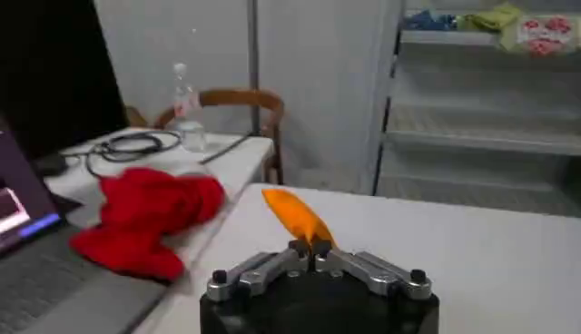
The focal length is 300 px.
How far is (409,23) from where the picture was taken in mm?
1066

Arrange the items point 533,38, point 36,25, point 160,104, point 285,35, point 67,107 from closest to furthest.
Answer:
point 36,25
point 67,107
point 533,38
point 285,35
point 160,104

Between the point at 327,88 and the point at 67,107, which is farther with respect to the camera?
the point at 327,88

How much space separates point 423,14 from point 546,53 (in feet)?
1.34

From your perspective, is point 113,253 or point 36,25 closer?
point 113,253

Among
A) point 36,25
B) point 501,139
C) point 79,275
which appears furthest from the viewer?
point 501,139

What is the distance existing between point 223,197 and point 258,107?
1.37 metres

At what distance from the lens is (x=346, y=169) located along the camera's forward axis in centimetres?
186.3

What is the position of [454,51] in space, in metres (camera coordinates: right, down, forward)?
(0.731, -0.536, 1.334)

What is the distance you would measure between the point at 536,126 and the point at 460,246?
1.12 metres

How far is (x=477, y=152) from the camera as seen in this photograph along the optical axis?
147.5 centimetres

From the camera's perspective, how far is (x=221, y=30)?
1723 millimetres

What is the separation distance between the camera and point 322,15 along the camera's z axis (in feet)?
5.08

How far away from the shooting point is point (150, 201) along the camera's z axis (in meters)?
0.45

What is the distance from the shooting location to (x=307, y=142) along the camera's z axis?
1880 millimetres

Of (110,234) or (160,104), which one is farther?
(160,104)

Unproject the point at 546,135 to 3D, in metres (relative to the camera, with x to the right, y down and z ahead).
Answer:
(1.007, -0.138, 1.170)

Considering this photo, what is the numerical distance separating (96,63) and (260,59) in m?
1.24

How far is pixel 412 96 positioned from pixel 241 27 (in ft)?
3.31

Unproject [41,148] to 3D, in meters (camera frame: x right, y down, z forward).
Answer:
(-0.464, -0.042, 0.551)

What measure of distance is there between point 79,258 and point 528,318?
1.993 ft

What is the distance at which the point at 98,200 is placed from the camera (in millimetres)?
592

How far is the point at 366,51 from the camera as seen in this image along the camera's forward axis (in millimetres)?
1548
